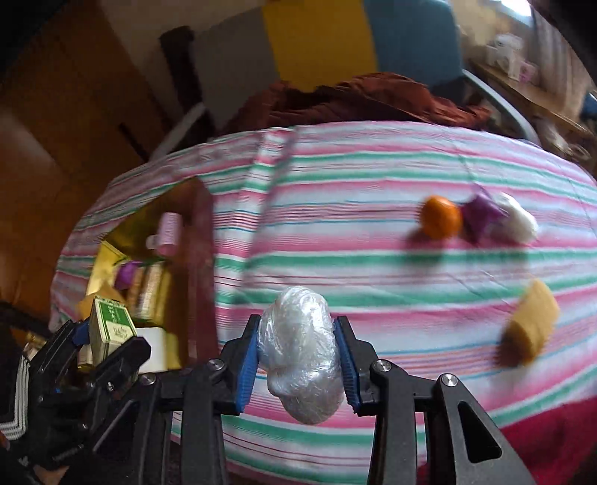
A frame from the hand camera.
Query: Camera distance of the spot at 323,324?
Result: 0.109 m.
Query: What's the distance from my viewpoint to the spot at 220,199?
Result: 0.345 m.
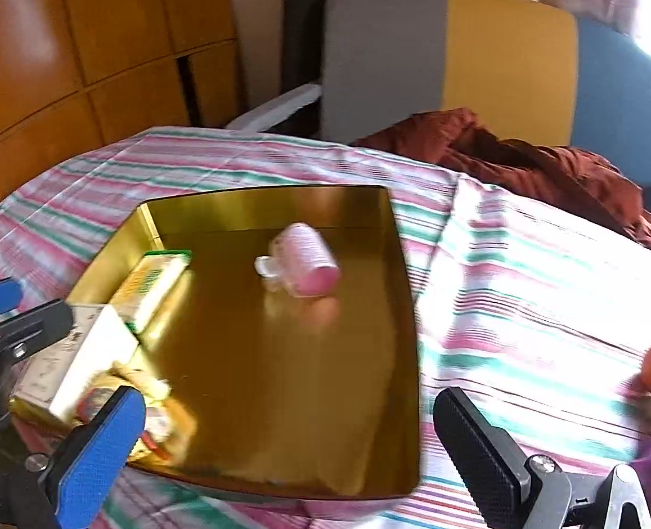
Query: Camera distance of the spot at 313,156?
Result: 0.524 m.
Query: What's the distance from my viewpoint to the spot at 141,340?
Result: 0.268 m.
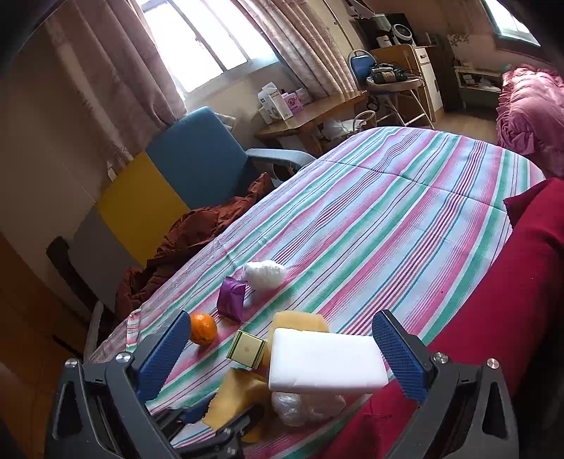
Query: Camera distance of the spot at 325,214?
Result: 0.376 m.
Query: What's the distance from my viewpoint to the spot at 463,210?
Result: 0.225 m.
